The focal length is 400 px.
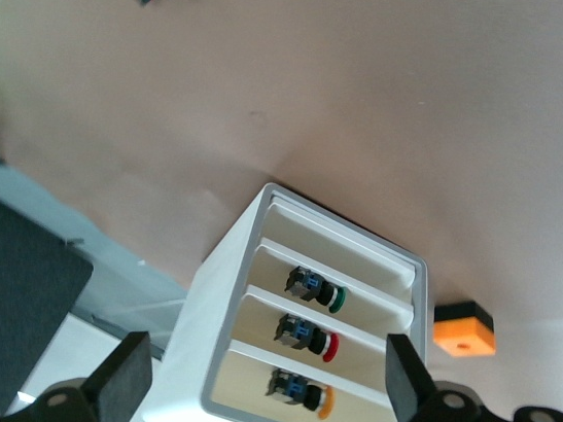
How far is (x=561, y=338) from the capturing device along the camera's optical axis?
69.1cm

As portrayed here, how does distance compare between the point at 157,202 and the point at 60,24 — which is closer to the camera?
the point at 60,24

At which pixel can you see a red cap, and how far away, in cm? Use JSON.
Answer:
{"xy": [331, 348], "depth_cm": 51.0}

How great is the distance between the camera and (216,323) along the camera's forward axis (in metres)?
0.45

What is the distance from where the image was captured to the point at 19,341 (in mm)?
2497

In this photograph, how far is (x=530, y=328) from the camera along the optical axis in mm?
694

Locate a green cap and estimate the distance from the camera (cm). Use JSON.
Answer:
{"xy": [317, 291], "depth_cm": 53.5}

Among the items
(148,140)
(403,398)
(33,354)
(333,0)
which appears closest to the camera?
(403,398)

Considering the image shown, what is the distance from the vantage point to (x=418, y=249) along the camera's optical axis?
0.60 meters

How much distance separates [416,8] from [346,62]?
8.0 cm

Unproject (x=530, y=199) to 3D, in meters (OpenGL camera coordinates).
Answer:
(0.294, 0.014, -0.459)

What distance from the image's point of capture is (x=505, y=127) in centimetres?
39.4

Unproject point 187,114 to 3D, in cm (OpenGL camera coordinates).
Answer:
(-11.6, 12.0, -49.7)

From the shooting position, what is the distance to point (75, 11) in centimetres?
41.9

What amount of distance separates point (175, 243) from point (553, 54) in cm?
65.1

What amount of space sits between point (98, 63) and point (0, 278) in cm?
257.2

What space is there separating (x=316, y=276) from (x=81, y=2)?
0.42 metres

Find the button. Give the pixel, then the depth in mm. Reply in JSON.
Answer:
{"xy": [302, 393], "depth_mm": 469}

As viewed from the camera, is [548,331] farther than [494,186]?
Yes

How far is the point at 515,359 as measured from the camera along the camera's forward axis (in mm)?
805
